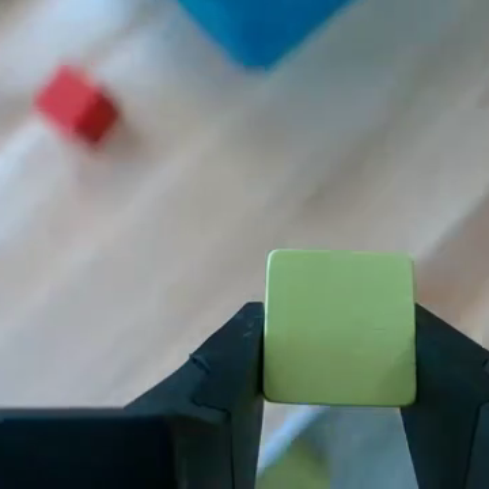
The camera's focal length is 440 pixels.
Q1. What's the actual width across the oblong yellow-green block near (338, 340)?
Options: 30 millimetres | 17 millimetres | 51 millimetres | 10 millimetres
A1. 30 millimetres

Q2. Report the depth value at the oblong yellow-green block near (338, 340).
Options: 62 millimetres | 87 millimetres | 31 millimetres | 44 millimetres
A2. 87 millimetres

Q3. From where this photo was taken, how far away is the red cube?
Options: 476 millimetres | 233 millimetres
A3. 233 millimetres

